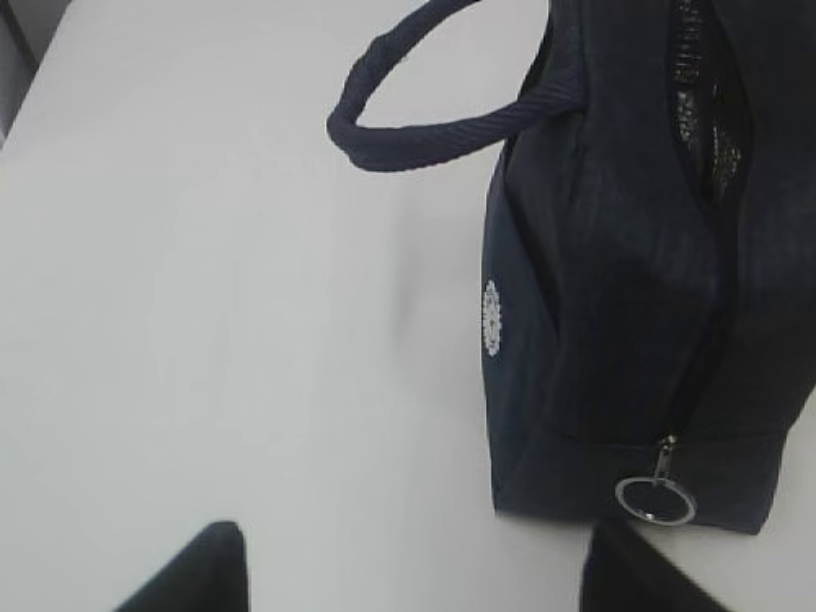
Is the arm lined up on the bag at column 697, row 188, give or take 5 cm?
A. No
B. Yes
A. No
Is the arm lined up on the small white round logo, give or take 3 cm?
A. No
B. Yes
A. No
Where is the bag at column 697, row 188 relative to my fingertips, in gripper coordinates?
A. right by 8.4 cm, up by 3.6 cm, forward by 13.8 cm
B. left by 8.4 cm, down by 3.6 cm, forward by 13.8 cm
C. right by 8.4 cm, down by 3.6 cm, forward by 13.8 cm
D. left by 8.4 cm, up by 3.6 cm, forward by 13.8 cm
A. right by 8.4 cm, up by 3.6 cm, forward by 13.8 cm
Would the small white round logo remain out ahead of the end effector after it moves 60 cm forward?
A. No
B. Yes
A. No
